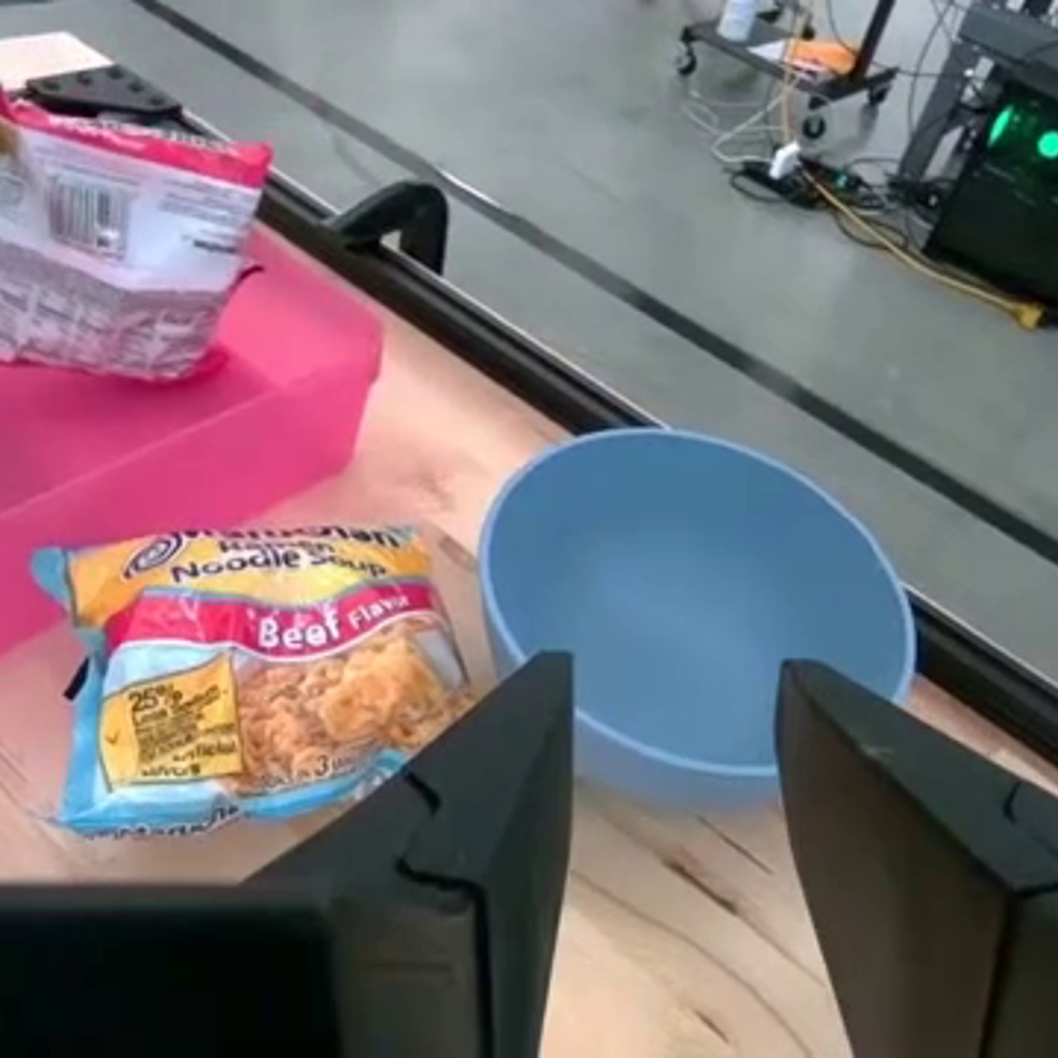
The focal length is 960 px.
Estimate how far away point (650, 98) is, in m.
3.166
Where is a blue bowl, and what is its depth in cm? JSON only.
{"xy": [680, 562], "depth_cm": 39.0}
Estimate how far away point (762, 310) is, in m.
2.361
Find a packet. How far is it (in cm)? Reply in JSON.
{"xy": [66, 248], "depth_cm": 36.3}
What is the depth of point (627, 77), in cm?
324.8
